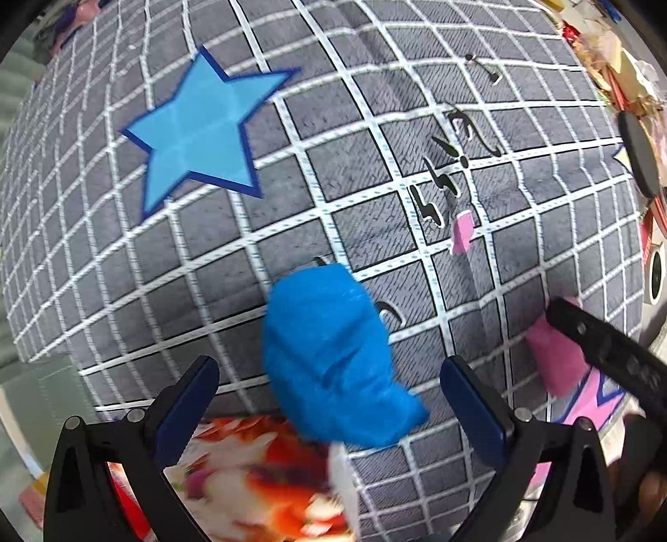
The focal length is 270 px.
What's the range from the camera to pixel (x=263, y=200)? Give it in millimetres. Digits only.
Answer:
137
What's the range from the camera to pixel (x=475, y=236)? Give it in millimetres. Digits only.
Answer:
139
What's the range from the camera to pixel (x=462, y=328)? Give it in millimetres. Digits only.
Answer:
144
What's the range from the camera to pixel (x=421, y=75)? Give it in millimetres. Digits only.
Answer:
127
What's the range from the camera to pixel (x=248, y=293)? Give it in millimetres. Digits only.
Answer:
143
What's the range from the camera to pixel (x=392, y=230)? Give it in millimetres. Digits only.
Answer:
140
distance from camera to pixel (x=524, y=147)? Give it in millimetres. Digits only.
Answer:
131
How far is pixel (x=475, y=236) from pixel (x=462, y=328)? Give it in millimetres. Digits only.
Answer:
56
